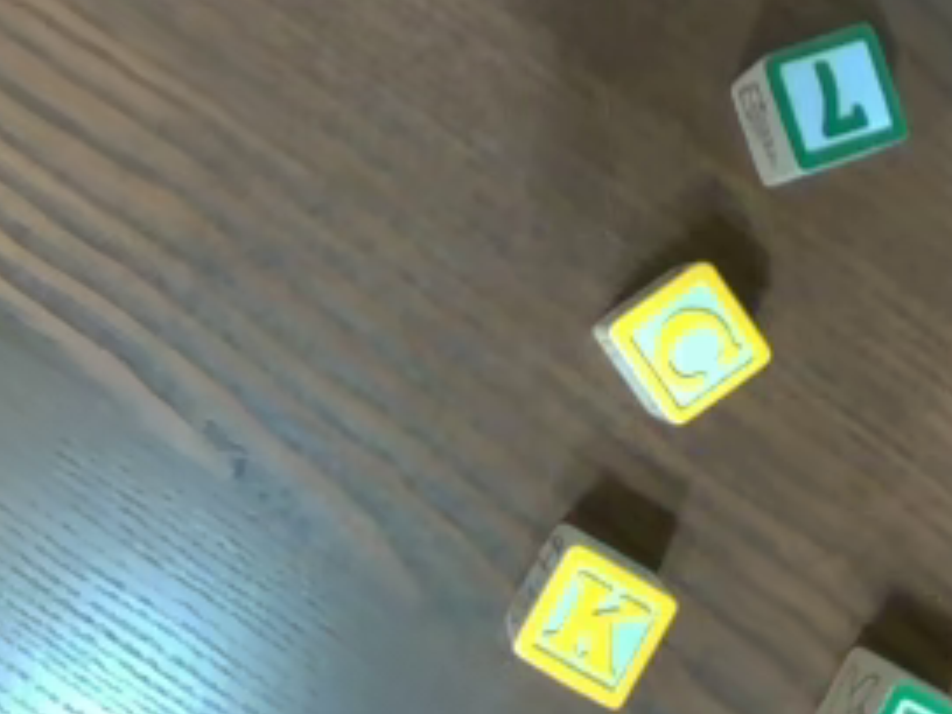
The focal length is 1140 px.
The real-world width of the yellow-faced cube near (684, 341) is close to 3.2 centimetres.
